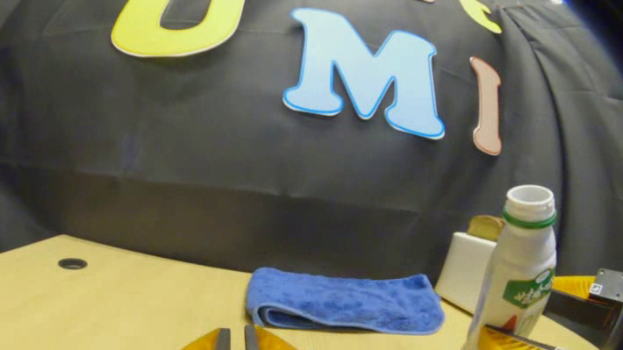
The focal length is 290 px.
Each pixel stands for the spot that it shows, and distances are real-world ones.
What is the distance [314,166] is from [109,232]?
0.519 metres

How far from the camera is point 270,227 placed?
0.601 m

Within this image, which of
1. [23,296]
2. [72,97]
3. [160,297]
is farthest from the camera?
[72,97]

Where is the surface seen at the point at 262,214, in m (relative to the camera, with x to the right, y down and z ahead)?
(-0.104, 0.096, 0.599)

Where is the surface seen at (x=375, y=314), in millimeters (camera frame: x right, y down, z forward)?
(119, 250, 408)

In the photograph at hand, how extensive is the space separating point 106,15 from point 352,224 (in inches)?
35.61

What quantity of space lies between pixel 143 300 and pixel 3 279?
0.259 metres

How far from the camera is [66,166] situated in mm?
501

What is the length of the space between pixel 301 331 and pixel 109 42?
0.843m

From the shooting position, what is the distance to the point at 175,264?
548 mm

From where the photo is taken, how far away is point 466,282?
532 mm

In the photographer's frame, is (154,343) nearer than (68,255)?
Yes

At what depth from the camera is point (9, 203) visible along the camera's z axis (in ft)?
1.382

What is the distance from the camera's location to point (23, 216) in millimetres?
450

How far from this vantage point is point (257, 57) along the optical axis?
63.1 centimetres

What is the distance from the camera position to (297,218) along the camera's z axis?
61.1 centimetres

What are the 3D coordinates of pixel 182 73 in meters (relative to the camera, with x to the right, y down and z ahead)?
(-0.289, -0.289, 0.591)

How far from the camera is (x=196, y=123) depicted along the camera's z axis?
23.13 inches

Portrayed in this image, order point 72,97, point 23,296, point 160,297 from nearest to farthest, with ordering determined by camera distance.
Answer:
point 23,296, point 160,297, point 72,97

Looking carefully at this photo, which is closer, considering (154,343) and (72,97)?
(154,343)

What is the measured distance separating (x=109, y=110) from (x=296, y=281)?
619 millimetres

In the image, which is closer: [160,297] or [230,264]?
[160,297]

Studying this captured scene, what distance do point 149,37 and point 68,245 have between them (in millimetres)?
621
